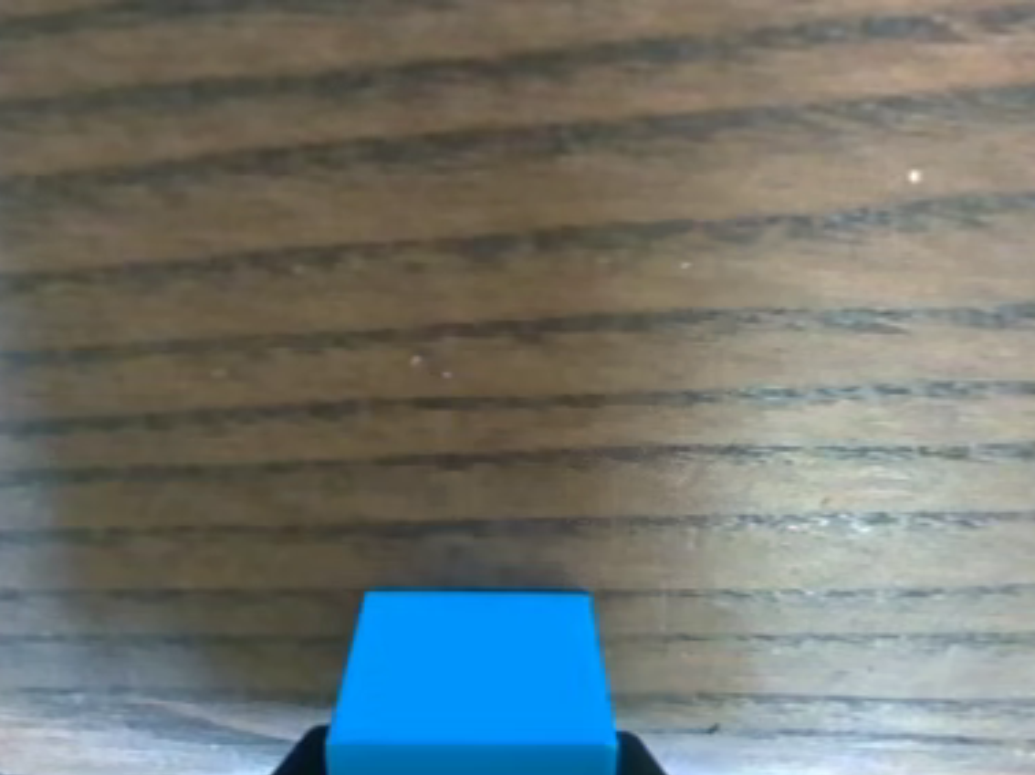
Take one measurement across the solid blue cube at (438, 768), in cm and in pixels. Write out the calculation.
True span ≈ 2.6 cm
Edge pixels: (327, 768), (614, 768)
Span in pixels = 614 − 327 = 287 px
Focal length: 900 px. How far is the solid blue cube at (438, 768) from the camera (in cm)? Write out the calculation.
Depth = focal length × true span / span in pixels = 900 × 2.6 / 287 = 8.2 cm
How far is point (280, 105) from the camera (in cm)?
8.5
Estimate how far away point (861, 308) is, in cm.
9.1
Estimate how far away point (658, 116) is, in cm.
8.5
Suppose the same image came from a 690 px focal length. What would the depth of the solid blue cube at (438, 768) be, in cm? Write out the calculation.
Depth = focal length × true span / span in pixels = 690 × 2.6 / 287 = 6.3 cm
